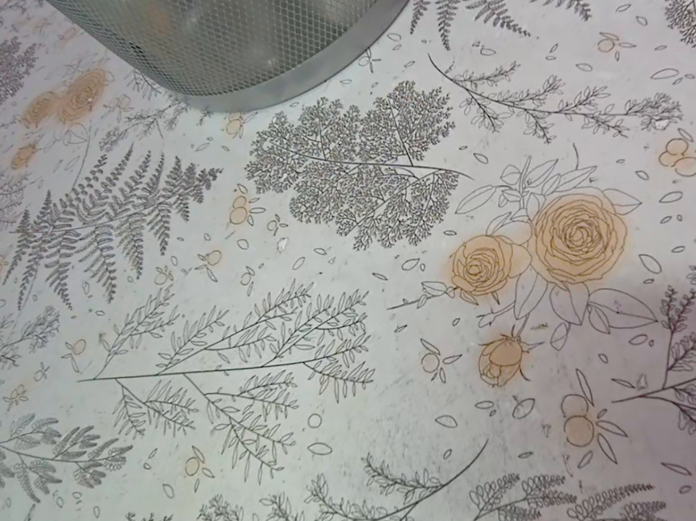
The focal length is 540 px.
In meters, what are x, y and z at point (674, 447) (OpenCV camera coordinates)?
(0.109, 0.059, 0.160)

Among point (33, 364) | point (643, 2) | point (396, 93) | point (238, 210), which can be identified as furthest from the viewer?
point (33, 364)

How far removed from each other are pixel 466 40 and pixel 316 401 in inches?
7.24

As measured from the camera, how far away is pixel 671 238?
0.605ft

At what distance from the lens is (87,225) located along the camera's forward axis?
14.28 inches

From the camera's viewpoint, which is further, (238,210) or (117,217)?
(117,217)

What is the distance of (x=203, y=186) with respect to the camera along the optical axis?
326 millimetres

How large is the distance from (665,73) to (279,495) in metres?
0.234

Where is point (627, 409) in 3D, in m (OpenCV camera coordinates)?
(0.098, 0.049, 0.172)

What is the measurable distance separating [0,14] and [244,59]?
36.7cm

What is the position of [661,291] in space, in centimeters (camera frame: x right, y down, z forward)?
(11.6, 1.1, 17.9)

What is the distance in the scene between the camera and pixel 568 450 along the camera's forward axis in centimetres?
17.7

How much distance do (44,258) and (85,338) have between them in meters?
0.074

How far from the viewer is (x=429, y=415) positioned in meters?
0.209

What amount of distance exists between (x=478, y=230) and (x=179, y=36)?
171 millimetres

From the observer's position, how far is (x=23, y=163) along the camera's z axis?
16.74 inches

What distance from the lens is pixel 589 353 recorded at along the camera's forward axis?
7.30 inches

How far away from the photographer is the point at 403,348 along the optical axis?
22.5 centimetres

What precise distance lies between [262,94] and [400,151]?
9.4 cm

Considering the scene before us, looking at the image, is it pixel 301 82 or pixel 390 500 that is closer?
pixel 390 500

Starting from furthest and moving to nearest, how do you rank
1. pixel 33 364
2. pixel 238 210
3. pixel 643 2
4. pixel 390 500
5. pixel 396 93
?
1. pixel 33 364
2. pixel 238 210
3. pixel 396 93
4. pixel 643 2
5. pixel 390 500

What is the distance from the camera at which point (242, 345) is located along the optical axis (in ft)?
0.882

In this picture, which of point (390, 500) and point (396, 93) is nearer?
point (390, 500)
